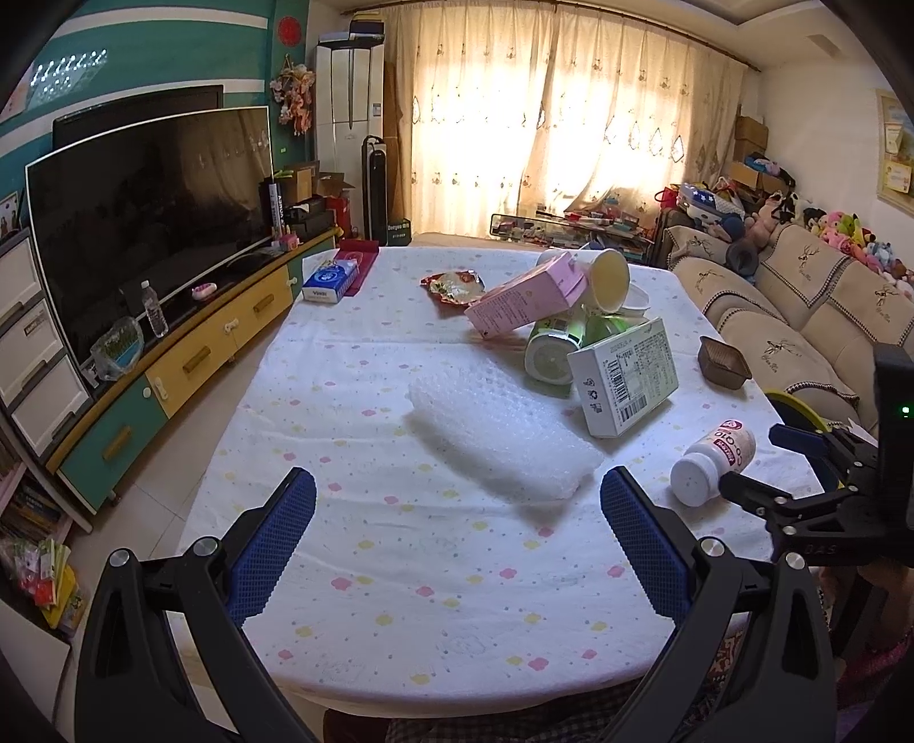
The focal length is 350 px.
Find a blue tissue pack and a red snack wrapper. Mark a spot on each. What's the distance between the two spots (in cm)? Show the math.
Blue tissue pack: at (329, 280), depth: about 43.4 cm
Red snack wrapper: at (455, 286), depth: about 45.8 cm
Difference across the image: about 16.6 cm
Depth difference = 45.8 - 43.4 = 2.4 cm
Distance = sqrt(difference across the image^2 + depth difference^2) = sqrt(16.6^2 + 2.4^2) = 16.8 cm
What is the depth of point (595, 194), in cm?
245.3
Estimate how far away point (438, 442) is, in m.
0.266
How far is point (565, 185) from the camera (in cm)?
249.8
